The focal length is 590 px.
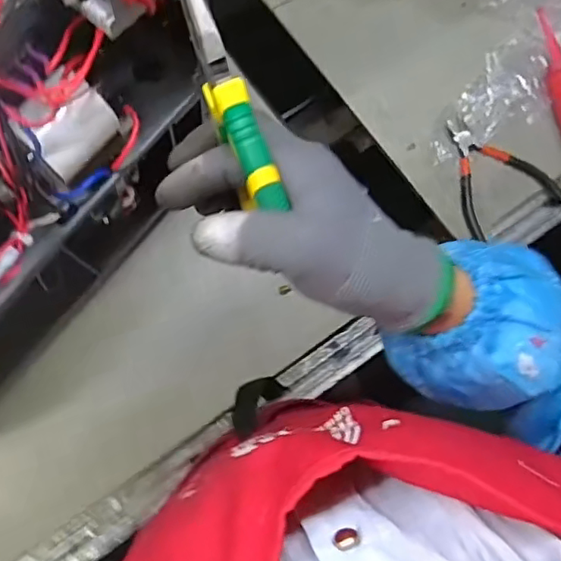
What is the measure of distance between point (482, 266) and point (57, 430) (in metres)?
0.511

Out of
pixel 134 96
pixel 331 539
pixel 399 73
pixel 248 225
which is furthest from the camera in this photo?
pixel 399 73

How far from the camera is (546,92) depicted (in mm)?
743

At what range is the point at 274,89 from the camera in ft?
2.668

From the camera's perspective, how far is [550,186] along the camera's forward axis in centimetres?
73.3

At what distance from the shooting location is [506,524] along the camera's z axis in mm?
247

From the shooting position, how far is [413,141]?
0.723m

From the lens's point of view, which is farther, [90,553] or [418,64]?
[418,64]

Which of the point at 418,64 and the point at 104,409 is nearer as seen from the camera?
the point at 104,409

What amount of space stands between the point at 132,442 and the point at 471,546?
48.6cm

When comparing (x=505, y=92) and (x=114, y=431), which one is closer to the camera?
(x=114, y=431)

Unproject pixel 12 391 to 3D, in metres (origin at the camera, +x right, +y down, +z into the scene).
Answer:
(-0.302, 0.123, 0.635)

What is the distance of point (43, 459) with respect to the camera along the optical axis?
25.48 inches

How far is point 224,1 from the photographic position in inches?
30.06

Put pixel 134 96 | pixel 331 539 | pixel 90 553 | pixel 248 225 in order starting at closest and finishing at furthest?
pixel 331 539
pixel 248 225
pixel 134 96
pixel 90 553

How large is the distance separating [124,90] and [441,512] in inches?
15.13

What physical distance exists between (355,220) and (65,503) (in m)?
0.534

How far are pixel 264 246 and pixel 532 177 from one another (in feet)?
1.846

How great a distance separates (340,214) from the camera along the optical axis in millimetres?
278

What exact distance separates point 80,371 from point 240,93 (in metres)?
0.471

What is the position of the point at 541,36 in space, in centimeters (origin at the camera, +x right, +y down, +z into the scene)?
(32.0, -30.6, 75.8)

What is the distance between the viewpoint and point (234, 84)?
0.269m

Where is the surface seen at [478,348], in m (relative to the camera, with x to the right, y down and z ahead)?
(0.101, 0.034, 0.323)
